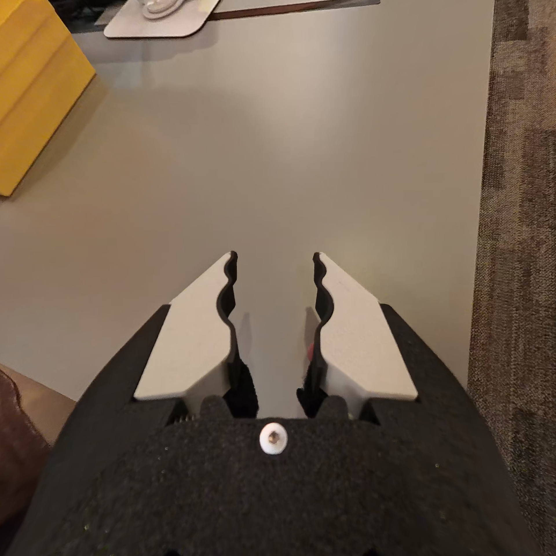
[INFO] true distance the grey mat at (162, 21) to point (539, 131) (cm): 127.4
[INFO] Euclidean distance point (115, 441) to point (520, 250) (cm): 109.5
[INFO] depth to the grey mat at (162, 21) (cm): 41.9
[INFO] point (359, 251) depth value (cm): 21.3
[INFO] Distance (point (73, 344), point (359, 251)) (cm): 30.1
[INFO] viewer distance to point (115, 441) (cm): 5.3
